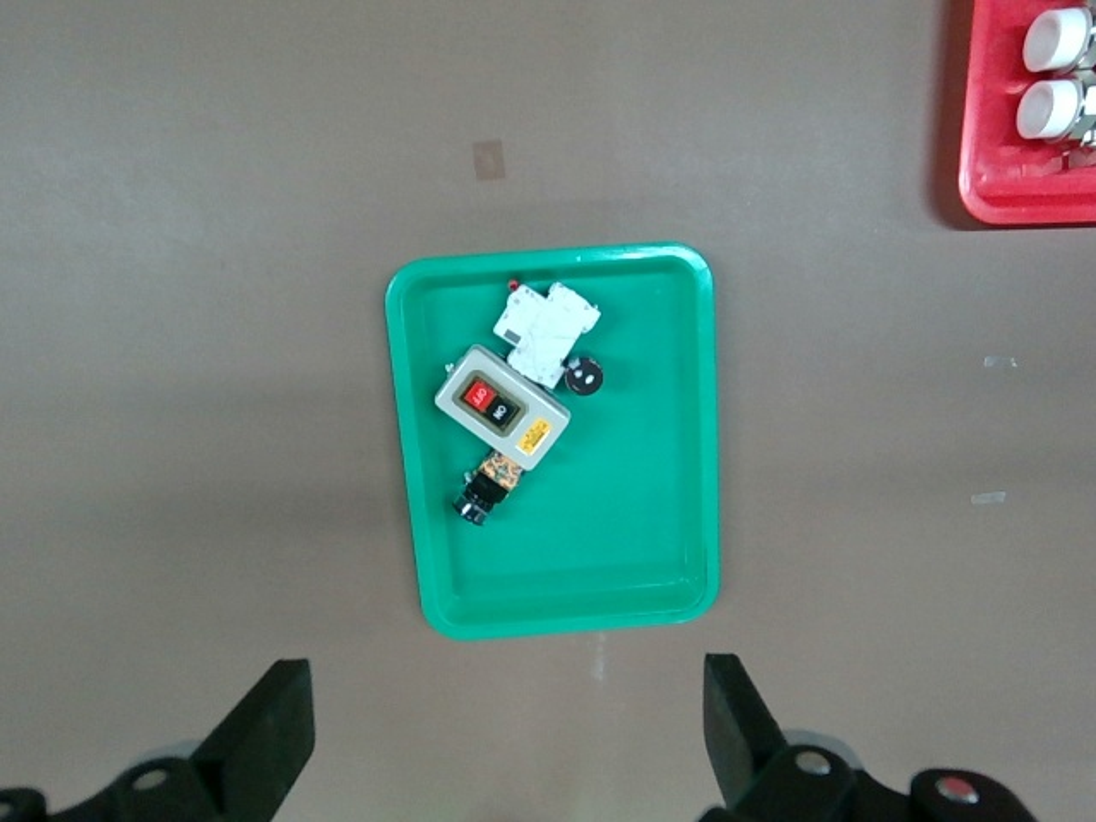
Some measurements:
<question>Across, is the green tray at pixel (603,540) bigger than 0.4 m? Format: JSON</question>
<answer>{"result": false}</answer>
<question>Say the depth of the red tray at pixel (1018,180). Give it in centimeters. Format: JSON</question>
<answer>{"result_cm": 54.8}</answer>
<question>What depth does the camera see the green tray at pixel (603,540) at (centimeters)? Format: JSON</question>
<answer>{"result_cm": 60.4}</answer>
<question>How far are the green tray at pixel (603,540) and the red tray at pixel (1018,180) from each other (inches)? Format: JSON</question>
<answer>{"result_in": 18.3}</answer>
